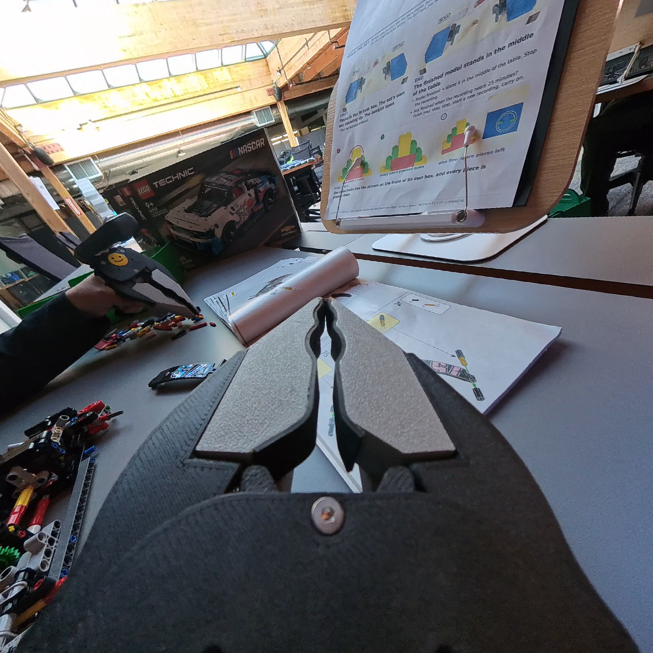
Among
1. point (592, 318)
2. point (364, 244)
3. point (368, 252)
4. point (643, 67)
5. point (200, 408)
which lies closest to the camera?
point (200, 408)

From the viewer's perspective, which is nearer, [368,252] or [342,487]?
[342,487]

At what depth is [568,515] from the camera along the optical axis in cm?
12.8

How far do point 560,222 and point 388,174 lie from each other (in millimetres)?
237

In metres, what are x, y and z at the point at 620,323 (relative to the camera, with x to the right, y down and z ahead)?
(0.221, -0.002, 0.206)

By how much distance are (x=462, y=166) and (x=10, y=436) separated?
2.097 ft

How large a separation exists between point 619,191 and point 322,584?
2.811 meters

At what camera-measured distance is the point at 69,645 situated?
36mm

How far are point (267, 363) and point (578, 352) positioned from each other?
22.7 cm

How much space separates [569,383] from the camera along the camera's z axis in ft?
0.590

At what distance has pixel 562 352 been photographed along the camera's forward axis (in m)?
0.201

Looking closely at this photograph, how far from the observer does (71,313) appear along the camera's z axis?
429 millimetres

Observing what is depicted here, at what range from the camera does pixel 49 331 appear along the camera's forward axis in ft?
1.363

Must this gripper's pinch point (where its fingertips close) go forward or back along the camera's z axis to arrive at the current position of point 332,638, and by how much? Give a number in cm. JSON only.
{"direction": "back", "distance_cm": 11.6}

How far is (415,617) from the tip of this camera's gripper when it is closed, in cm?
12.7

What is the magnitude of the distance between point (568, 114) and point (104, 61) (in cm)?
616.1

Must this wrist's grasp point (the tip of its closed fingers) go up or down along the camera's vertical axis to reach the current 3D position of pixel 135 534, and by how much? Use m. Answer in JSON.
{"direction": "down", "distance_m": 0.052}

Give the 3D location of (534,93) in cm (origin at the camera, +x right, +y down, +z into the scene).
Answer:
(18.6, -20.8, 24.5)

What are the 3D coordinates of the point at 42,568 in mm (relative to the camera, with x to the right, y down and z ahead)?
(-181, 154, 175)

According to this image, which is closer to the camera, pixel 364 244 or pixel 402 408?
pixel 402 408

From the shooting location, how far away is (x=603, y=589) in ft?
0.353

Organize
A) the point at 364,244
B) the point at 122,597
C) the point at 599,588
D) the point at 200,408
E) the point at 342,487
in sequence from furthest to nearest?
1. the point at 364,244
2. the point at 342,487
3. the point at 599,588
4. the point at 200,408
5. the point at 122,597

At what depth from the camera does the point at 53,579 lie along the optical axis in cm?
15.8

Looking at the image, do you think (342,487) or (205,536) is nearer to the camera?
(205,536)

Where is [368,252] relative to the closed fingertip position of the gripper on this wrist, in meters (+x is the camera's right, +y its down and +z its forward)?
(0.076, -0.120, 0.347)

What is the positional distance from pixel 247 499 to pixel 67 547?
0.244 metres

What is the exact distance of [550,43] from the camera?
23.4 cm
